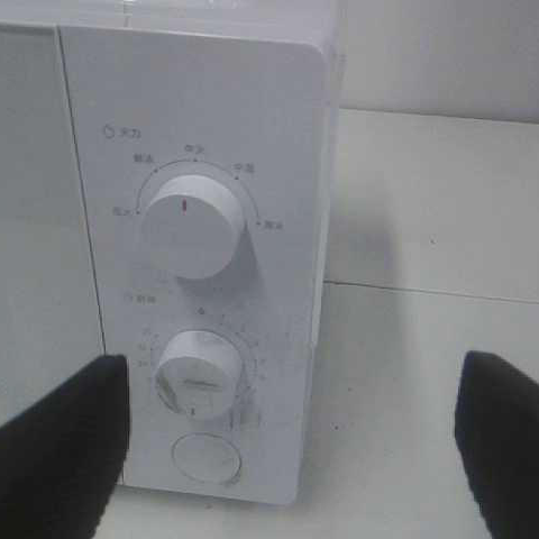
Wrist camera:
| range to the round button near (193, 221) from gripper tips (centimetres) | 10.0 |
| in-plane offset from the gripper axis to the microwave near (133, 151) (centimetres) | left 5.8, up 3.1 |
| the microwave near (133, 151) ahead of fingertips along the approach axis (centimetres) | 11.0 |
